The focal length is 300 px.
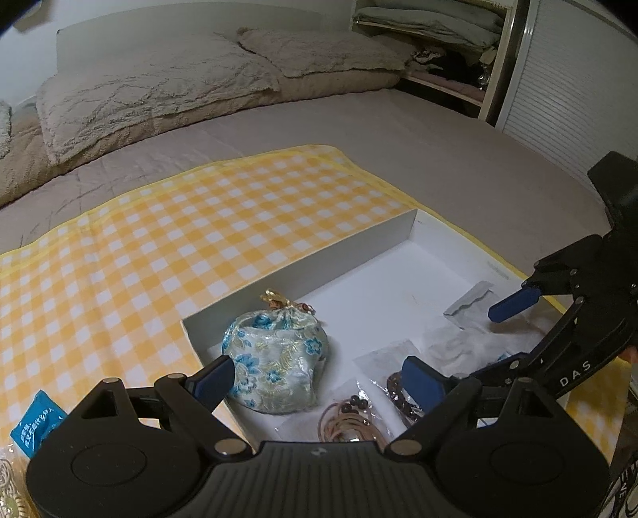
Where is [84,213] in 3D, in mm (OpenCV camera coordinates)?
(-379, -126, 359)

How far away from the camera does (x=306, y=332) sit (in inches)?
8.75

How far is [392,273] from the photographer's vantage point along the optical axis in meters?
0.34

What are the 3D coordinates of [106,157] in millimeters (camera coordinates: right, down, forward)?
(-493, -312, 509)

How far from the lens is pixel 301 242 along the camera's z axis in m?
0.36

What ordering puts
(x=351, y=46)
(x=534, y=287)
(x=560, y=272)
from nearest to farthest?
(x=560, y=272) → (x=534, y=287) → (x=351, y=46)

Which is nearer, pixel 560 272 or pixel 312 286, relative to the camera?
pixel 560 272

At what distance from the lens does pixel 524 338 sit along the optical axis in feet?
0.86

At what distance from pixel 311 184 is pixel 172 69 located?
0.60 metres

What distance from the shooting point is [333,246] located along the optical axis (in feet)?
0.95

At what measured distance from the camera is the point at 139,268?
0.30 metres

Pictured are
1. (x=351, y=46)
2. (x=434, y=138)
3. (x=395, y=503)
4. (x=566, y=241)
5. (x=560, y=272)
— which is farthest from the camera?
(x=351, y=46)

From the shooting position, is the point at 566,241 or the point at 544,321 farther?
the point at 566,241

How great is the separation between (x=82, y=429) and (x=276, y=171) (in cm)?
49.5

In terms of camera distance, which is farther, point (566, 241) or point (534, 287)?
point (566, 241)

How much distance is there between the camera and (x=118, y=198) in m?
0.39

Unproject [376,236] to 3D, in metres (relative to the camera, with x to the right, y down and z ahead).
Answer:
(0.067, -0.063, 0.335)

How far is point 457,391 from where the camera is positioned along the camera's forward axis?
0.09m

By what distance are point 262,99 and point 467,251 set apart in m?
0.77

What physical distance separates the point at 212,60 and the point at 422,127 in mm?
676

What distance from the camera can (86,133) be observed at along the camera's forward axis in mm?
455

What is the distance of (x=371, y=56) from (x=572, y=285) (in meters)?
1.28

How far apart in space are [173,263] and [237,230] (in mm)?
94
